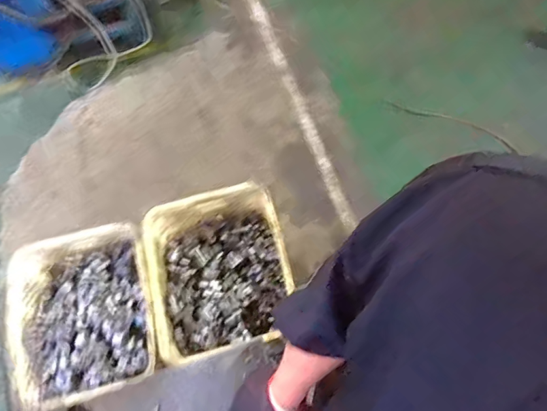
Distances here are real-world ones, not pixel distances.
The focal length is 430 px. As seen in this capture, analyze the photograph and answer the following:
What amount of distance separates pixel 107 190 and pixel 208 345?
897 millimetres

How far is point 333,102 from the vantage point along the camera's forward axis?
1.761 metres

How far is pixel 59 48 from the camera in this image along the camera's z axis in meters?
1.750

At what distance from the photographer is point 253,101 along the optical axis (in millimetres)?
1875

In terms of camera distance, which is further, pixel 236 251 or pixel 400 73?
pixel 400 73

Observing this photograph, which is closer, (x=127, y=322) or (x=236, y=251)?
(x=127, y=322)

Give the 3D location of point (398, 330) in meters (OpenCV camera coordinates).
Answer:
(0.076, 0.075, 0.261)

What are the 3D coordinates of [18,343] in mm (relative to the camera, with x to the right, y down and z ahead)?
(-624, 337, 1060)

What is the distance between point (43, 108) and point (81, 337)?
3.951 ft

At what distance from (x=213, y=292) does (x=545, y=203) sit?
3.200 ft

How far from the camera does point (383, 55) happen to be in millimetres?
1788

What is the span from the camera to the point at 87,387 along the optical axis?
101.5 cm

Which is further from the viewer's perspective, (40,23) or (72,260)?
(40,23)

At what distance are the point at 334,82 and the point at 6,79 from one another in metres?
1.334

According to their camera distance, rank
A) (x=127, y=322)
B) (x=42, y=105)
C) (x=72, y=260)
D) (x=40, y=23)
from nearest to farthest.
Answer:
(x=127, y=322), (x=72, y=260), (x=40, y=23), (x=42, y=105)

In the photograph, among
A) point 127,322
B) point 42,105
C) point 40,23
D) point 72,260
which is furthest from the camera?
point 42,105

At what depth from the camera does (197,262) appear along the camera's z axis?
119.9 cm

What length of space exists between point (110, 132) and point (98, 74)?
0.846 feet

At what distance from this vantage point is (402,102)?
159.6cm

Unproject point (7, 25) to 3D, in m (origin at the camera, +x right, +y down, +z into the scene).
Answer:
(-1.013, -0.683, 1.648)

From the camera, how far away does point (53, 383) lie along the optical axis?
1.023 meters

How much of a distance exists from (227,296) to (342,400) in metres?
0.697

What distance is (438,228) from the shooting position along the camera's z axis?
23.5 cm
